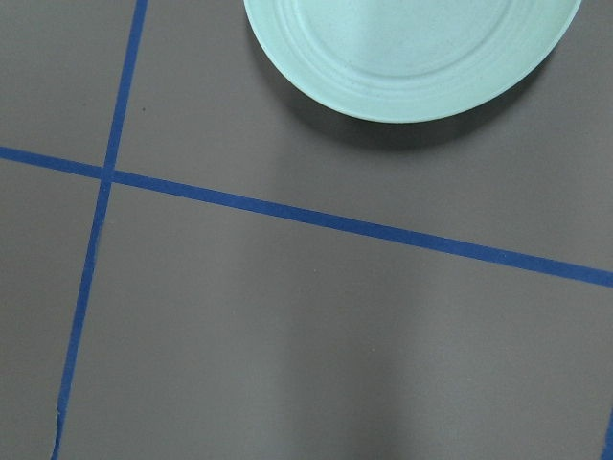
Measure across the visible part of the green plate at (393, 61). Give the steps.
Real size ≈ 17.3 cm
Opposite edges: (272, 61), (540, 61)
Size in the image = 540 - 272 = 268 px
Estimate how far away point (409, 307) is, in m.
0.322
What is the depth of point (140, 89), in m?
0.359
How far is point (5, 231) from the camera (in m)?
0.382
